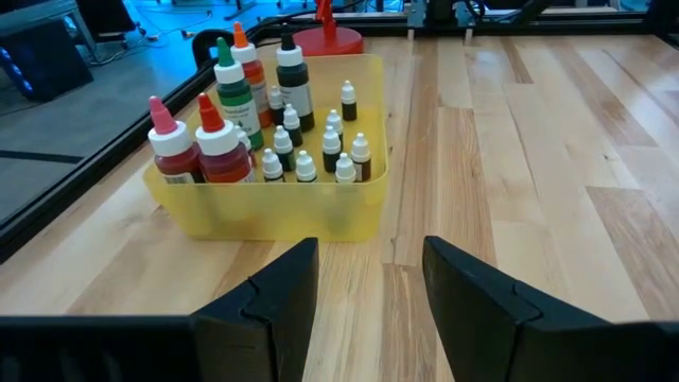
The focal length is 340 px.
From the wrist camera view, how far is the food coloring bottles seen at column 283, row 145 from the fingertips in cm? 24.3
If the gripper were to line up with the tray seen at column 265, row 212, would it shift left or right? left
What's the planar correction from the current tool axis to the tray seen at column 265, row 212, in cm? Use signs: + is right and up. [-6.8, -4.5]
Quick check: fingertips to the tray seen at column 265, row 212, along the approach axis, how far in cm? 14.0
